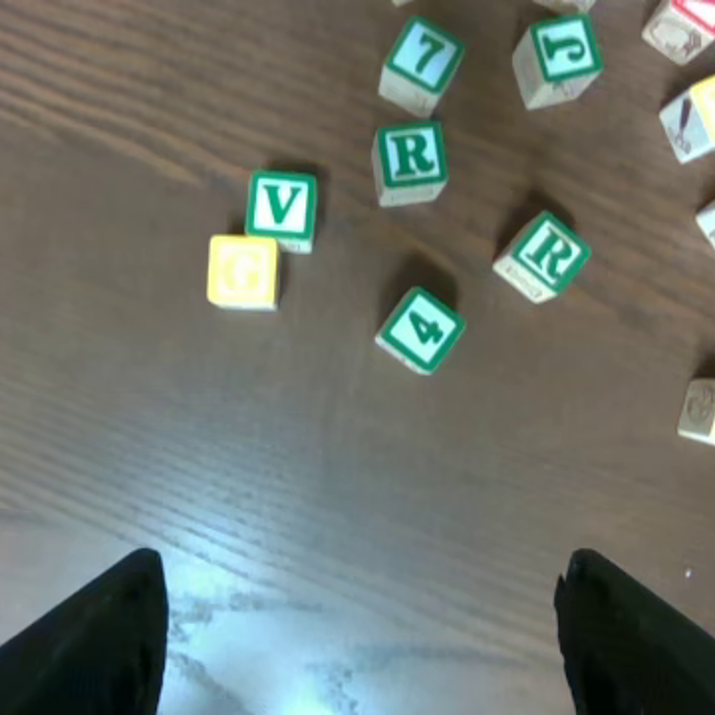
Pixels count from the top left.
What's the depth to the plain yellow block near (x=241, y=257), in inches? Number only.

11.5

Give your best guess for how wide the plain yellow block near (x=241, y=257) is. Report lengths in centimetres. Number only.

3.0

